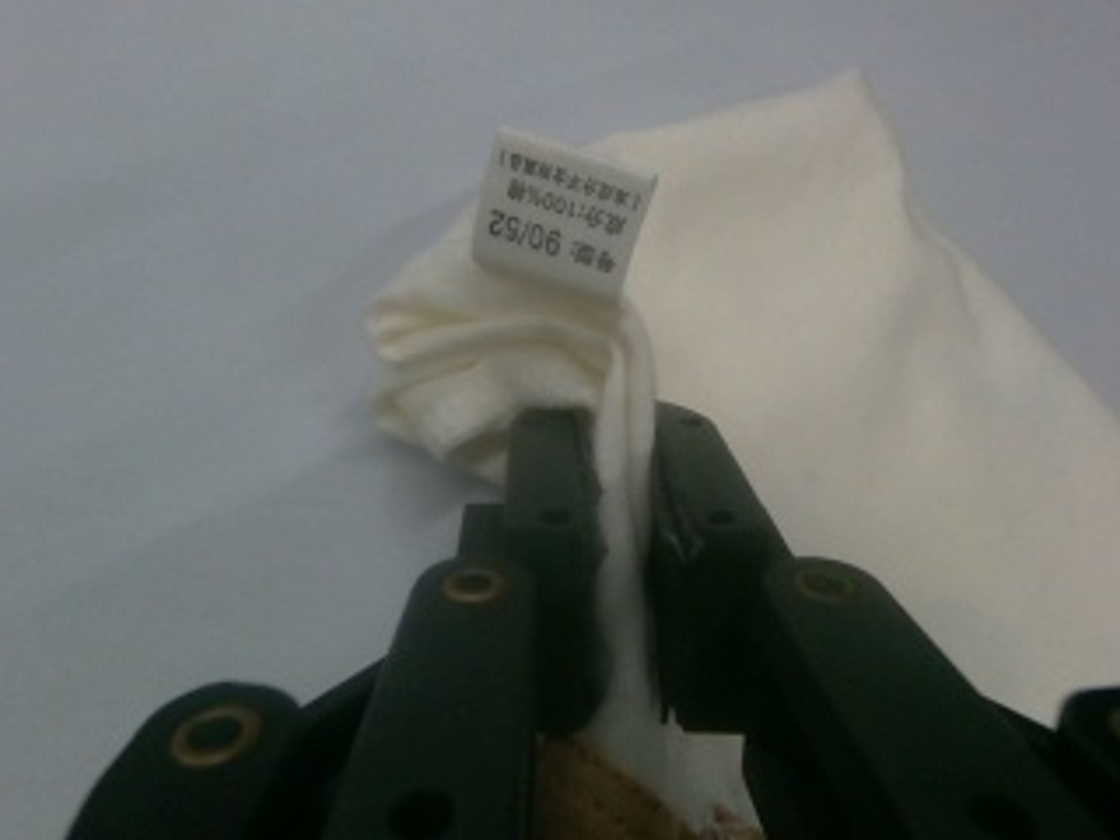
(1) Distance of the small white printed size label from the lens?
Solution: 8.6 centimeters.
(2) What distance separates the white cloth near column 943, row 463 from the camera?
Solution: 11.1 centimeters.
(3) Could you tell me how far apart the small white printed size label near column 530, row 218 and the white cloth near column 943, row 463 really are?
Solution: 7.2 centimeters.
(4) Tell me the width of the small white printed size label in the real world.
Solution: 1.8 centimeters.
